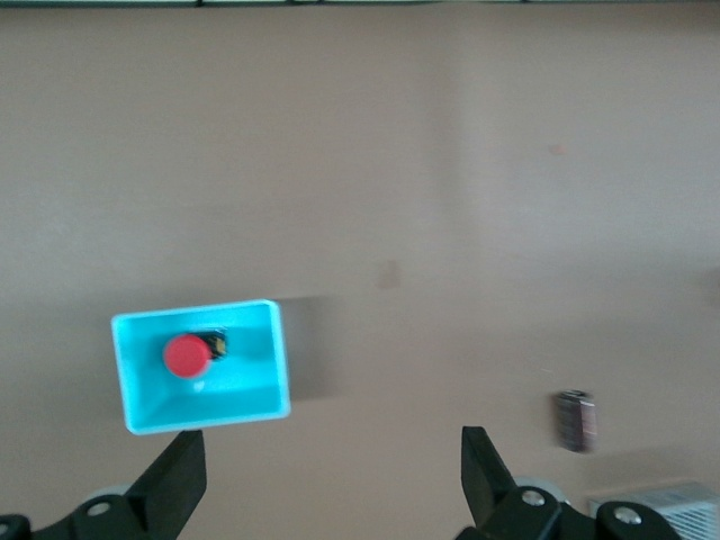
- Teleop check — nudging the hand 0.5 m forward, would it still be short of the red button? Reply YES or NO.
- NO
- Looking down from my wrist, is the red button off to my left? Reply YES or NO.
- YES
